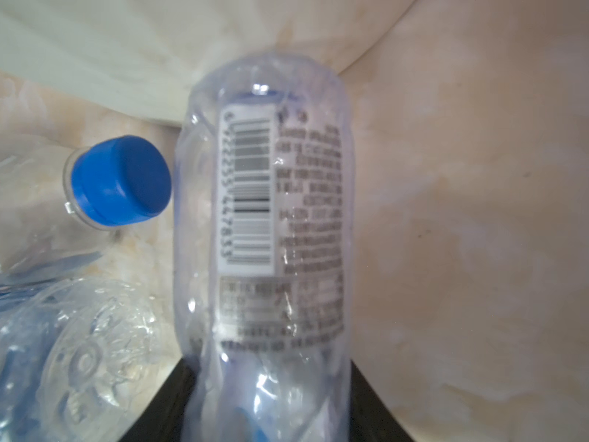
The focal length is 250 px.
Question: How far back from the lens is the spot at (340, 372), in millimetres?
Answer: 74 millimetres, roughly.

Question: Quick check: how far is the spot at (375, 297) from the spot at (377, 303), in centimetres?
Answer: ~0.2 centimetres

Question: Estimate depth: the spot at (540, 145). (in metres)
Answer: Maybe 0.092 metres.

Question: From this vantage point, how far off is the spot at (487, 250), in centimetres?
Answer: The spot at (487, 250) sits about 9.6 centimetres away.

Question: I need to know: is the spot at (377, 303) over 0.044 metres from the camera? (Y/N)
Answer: Y

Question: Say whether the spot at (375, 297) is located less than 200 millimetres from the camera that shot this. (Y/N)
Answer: Y

